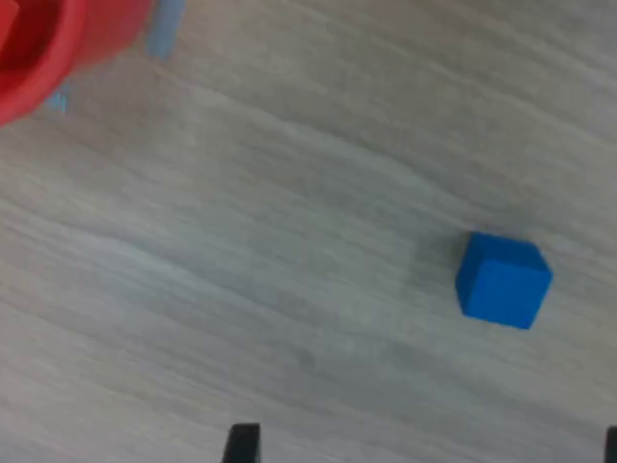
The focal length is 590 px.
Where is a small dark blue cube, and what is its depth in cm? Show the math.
Location: (504, 279)
Edges: (460, 269), (547, 291)
Size in pixels = √((547 − 460)² + (291 − 269)²) = 90 px
Real size ≈ 3.4 cm
Depth = focal length × real size / size in pixels = 590 × 3.4 / 90 = 22.3 cm
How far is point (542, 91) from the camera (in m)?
0.212
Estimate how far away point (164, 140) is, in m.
0.236
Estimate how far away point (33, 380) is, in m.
0.294
